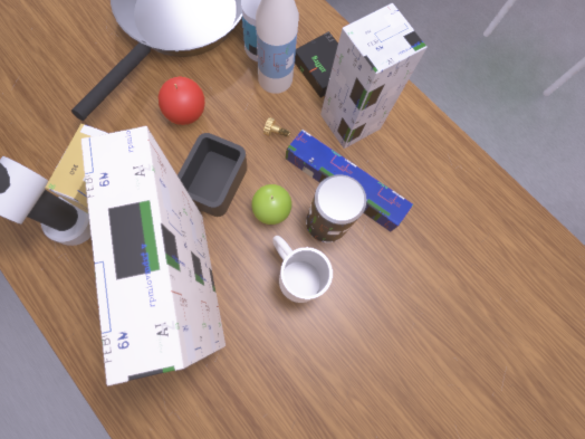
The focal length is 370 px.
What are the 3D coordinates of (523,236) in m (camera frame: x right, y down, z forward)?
(0.359, 0.027, 0.611)

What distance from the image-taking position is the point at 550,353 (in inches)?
22.25

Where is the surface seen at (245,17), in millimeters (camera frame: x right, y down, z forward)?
(-75, -315, 589)

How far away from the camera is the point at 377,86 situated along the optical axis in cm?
48.2

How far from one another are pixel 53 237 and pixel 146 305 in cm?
35.1

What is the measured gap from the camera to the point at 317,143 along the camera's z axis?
0.590 m

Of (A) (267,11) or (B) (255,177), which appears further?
(B) (255,177)

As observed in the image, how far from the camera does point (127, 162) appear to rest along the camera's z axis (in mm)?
306

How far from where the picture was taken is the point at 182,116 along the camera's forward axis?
1.906ft

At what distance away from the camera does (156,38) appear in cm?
66.5

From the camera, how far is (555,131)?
169.7 cm

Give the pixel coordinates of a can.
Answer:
(335, 208)

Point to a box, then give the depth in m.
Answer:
(370,73), 0.457 m

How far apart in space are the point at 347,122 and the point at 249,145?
164 millimetres

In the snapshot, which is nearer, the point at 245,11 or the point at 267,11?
the point at 267,11

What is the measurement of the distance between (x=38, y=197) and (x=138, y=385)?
0.290 meters

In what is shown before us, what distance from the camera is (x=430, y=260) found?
0.591m

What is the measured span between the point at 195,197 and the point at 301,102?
0.839 feet
